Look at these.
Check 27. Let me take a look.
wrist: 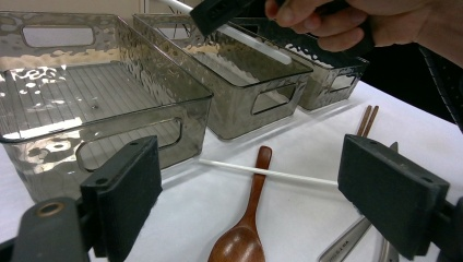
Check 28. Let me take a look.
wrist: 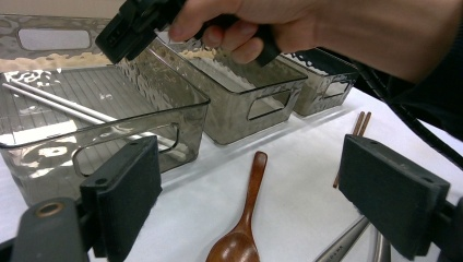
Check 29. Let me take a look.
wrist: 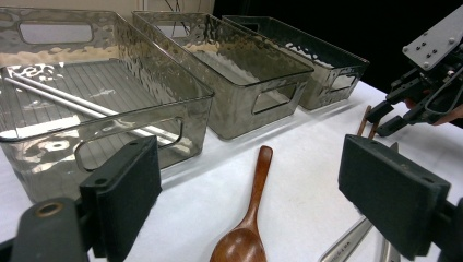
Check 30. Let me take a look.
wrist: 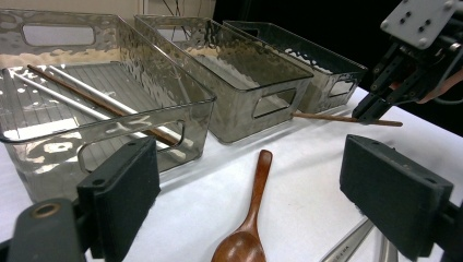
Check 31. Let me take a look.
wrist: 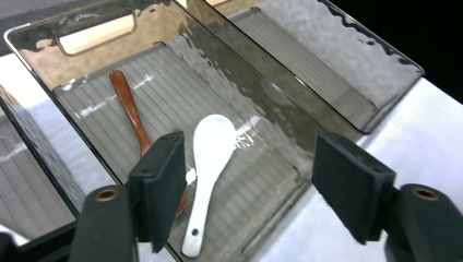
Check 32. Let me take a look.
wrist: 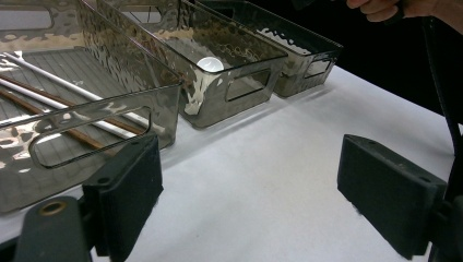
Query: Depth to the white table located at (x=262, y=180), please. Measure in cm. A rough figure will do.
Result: 24
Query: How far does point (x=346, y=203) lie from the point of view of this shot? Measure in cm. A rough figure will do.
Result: 25
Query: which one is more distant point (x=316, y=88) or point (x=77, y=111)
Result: point (x=316, y=88)
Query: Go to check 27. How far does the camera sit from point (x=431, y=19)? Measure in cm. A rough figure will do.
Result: 17
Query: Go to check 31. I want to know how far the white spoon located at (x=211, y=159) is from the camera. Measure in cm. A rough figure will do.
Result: 24
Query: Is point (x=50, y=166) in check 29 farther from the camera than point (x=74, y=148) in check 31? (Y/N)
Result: N
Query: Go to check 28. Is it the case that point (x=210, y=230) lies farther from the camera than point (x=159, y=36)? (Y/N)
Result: N
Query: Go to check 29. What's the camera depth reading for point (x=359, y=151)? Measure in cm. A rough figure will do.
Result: 9
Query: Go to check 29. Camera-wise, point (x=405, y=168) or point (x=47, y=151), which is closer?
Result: point (x=405, y=168)
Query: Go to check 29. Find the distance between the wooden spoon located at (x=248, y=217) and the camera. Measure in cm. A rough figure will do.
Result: 20
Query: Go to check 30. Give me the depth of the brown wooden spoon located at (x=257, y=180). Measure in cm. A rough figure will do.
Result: 24
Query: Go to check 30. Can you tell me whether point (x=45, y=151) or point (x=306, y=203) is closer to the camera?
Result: point (x=45, y=151)
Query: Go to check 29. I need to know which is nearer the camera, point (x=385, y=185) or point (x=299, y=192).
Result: point (x=385, y=185)
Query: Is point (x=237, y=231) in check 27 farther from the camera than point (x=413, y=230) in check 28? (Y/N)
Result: Y
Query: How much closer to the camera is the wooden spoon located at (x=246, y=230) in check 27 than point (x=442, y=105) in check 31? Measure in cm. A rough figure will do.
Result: 18
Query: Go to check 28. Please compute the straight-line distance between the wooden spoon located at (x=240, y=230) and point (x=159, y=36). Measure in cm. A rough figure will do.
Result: 39
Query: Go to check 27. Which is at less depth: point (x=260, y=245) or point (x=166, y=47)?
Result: point (x=260, y=245)
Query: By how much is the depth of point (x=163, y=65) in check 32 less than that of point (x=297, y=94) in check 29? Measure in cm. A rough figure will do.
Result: 11
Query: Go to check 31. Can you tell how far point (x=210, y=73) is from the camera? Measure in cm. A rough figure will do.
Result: 29
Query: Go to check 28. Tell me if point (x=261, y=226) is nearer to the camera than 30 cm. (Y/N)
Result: Y
